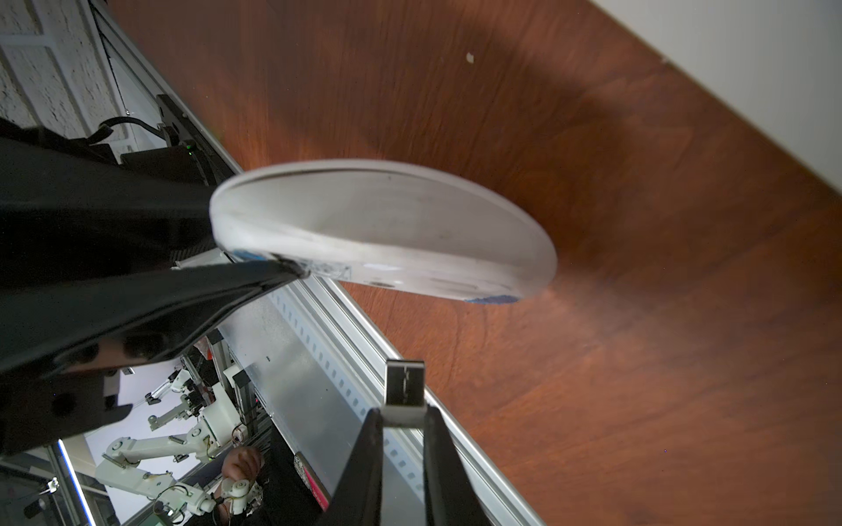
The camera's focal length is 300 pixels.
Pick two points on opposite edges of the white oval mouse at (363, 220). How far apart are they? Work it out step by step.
Real size ≈ 9.9 cm
Opposite edges: (213, 195), (555, 252)
Size in pixels = √((555 − 213)² + (252 − 195)²) = 347 px
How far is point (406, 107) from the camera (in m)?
0.129
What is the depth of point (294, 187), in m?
0.077
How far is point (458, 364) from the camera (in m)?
0.172
